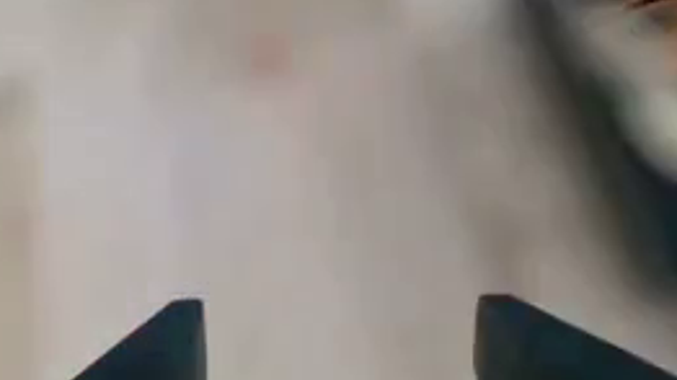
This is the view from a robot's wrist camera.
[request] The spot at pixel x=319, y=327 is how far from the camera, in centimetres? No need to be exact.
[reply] 26 centimetres
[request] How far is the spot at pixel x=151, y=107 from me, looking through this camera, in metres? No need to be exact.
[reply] 0.29 metres
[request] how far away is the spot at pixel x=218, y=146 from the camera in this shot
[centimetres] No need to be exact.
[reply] 28 centimetres
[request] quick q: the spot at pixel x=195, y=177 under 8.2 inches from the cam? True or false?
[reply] false
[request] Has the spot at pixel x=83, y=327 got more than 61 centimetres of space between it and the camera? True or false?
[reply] false
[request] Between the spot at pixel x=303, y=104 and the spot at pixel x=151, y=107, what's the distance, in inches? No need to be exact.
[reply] 2 inches
